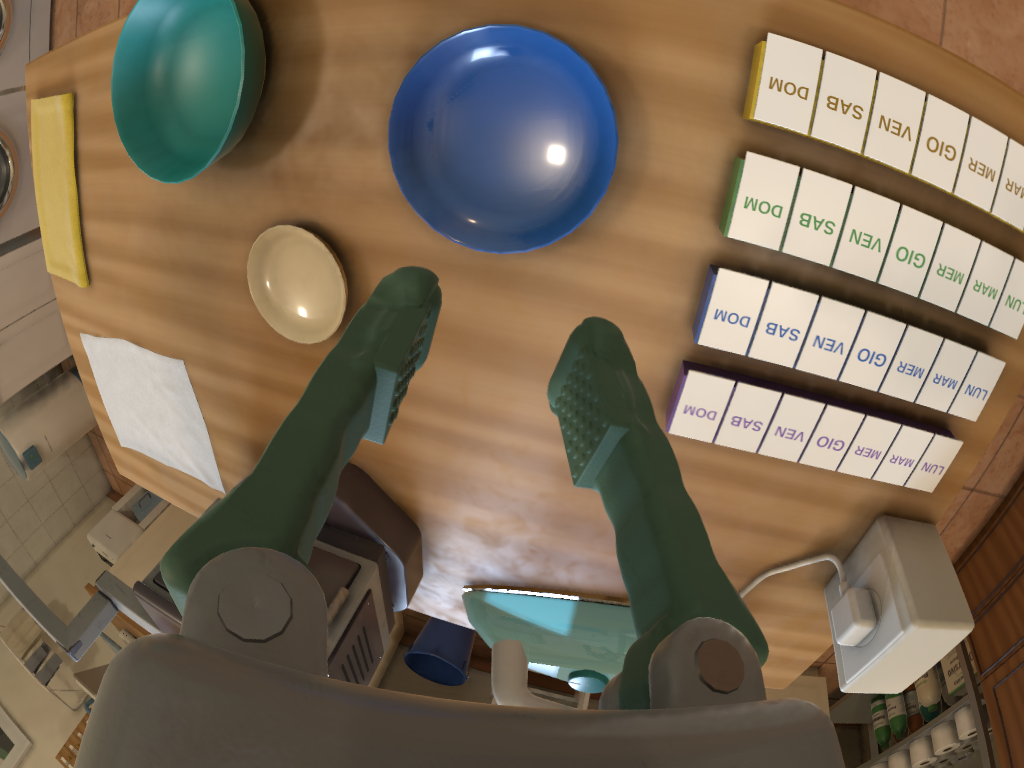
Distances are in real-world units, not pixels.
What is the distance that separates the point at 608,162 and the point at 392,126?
132mm

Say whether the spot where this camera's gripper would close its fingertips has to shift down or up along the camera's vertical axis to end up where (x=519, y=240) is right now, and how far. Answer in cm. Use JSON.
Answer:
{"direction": "up", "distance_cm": 7.6}

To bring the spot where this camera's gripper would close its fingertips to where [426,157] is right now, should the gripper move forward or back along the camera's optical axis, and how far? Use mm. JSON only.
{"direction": "forward", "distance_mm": 161}

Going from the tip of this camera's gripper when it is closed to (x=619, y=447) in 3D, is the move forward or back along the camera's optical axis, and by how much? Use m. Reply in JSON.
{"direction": "back", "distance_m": 0.029}

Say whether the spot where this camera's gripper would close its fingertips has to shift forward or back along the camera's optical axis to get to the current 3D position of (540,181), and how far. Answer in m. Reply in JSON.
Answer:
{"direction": "forward", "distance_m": 0.156}

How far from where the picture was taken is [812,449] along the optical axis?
1.011ft

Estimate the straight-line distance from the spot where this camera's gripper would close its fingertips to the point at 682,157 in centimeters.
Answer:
20.6

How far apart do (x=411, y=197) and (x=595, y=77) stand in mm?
134

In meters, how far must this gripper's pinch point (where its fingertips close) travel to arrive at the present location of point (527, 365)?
0.229

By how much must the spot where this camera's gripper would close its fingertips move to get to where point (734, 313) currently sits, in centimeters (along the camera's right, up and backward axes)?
(13.7, 3.1, -14.3)

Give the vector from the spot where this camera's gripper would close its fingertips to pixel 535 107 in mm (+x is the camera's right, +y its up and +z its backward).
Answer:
(18, 154, -133)

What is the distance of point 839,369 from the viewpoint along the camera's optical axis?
27.5cm

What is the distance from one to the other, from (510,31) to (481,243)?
13.1 cm

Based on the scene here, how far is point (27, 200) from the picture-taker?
4.174ft

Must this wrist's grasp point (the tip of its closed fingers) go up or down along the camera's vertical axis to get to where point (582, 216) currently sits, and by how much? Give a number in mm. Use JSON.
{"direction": "up", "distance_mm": 84}

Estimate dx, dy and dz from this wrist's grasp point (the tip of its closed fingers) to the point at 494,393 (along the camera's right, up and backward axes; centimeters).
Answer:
(-1.0, -1.9, -24.9)

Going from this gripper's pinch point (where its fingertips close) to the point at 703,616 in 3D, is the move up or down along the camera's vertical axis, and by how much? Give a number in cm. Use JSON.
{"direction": "down", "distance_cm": 5.0}

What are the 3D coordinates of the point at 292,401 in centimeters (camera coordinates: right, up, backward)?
(-21.1, -1.7, -45.1)

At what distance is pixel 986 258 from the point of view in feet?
0.678

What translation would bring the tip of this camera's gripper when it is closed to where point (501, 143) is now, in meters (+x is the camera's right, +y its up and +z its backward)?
(-0.003, 0.137, -0.150)
